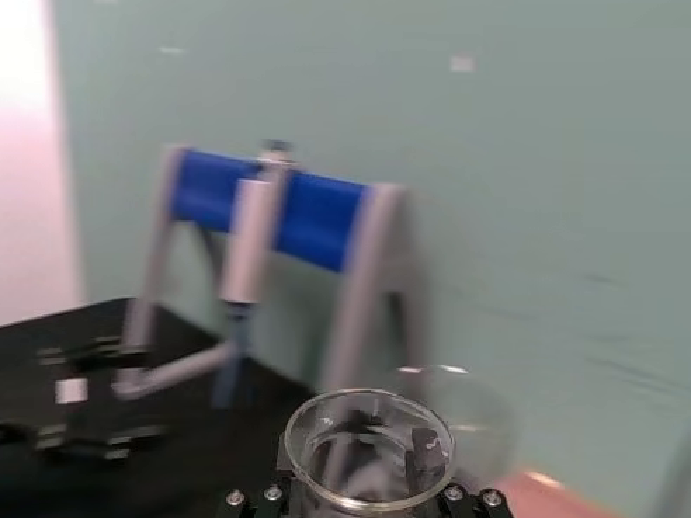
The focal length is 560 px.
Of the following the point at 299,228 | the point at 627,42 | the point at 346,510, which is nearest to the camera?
the point at 346,510

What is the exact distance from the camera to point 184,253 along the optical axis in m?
0.791

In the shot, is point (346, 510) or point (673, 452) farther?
point (673, 452)

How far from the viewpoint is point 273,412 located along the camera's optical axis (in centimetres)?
59.4

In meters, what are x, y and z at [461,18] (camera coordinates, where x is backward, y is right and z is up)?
(-0.430, 0.089, 0.184)

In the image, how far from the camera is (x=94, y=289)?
1050 mm

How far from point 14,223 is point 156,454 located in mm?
683

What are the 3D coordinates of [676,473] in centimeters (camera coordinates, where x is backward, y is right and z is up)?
(-38.2, 23.0, -15.0)

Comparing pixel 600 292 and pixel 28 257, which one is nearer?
pixel 600 292

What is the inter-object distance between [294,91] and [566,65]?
281 millimetres

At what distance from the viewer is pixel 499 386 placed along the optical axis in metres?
0.469

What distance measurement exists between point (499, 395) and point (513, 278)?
103 millimetres

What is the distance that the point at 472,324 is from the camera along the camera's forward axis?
1.563 feet

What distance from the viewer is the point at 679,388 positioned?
0.371 meters

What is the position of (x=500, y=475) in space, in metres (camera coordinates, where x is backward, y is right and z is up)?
(-0.480, 0.136, -0.190)

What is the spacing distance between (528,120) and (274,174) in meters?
0.197

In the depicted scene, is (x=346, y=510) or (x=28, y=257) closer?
(x=346, y=510)

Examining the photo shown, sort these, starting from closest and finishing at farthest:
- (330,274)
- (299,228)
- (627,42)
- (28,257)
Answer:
1. (627,42)
2. (299,228)
3. (330,274)
4. (28,257)

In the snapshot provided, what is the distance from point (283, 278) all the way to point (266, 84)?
0.215 metres

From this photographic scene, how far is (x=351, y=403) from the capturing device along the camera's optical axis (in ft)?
0.533

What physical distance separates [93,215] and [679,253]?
36.04 inches

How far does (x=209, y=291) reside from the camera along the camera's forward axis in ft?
2.497

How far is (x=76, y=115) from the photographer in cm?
94.7
